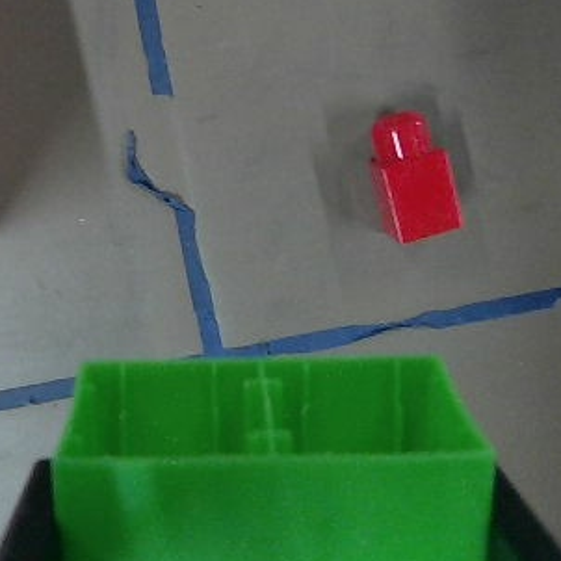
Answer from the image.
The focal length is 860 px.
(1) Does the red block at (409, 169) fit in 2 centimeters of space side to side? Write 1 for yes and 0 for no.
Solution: 0
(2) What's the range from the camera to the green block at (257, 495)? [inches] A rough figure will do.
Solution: It's roughly 5 inches from the lens.
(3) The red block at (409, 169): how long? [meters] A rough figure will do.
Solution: It comes to about 0.06 meters.
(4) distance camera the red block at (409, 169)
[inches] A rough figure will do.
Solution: Somewhere near 15 inches.
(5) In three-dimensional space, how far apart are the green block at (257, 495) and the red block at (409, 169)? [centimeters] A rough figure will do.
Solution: 29 centimeters or so.
